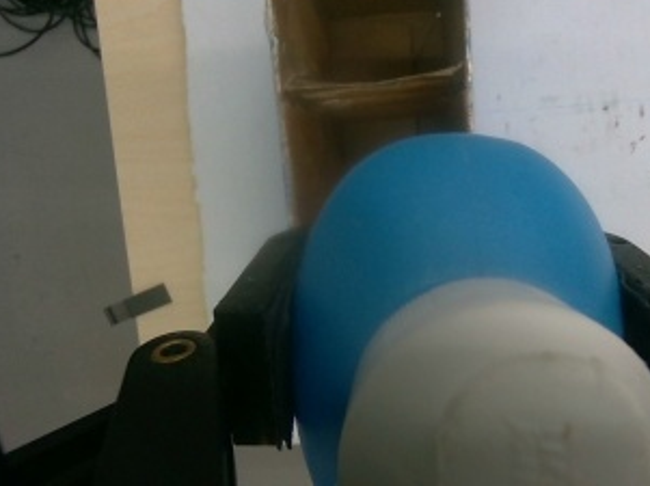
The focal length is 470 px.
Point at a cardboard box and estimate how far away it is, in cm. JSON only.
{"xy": [368, 22], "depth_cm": 40.5}
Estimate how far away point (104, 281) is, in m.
1.133
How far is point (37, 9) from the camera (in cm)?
106.2
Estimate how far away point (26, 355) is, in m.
1.162
